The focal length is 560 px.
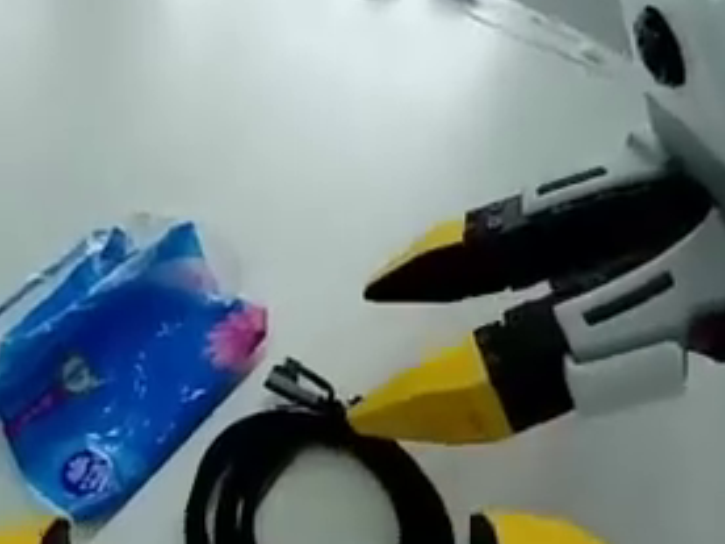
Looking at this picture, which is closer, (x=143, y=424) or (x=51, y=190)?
(x=143, y=424)

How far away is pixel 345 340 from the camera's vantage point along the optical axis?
0.279 metres

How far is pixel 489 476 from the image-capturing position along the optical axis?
0.794 ft

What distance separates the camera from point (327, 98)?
0.490m

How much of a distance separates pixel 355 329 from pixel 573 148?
0.434 metres

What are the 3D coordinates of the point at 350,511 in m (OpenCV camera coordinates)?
(-0.002, 0.096, 0.209)

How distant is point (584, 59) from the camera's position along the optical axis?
1.057 meters

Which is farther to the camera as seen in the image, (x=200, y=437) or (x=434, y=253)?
(x=200, y=437)

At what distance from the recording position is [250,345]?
0.785 ft

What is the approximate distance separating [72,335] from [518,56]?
858 millimetres

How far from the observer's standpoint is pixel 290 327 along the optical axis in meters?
0.273

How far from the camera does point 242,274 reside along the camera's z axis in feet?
0.954

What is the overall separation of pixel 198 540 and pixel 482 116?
0.511 metres

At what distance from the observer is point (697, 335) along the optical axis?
126 millimetres

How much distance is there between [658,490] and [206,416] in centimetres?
24.6

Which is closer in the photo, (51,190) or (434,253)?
(434,253)

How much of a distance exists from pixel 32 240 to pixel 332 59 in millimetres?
415

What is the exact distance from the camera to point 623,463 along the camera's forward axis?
27.0cm

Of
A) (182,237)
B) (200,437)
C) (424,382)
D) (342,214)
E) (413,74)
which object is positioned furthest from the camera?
(413,74)

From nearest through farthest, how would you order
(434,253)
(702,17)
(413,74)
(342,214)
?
(702,17)
(434,253)
(342,214)
(413,74)

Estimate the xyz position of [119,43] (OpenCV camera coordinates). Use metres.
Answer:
(-0.233, -0.230, 0.478)

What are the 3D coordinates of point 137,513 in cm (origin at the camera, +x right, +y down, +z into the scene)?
(-8.1, 9.1, 17.9)

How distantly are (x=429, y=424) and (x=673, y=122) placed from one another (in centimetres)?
11.4
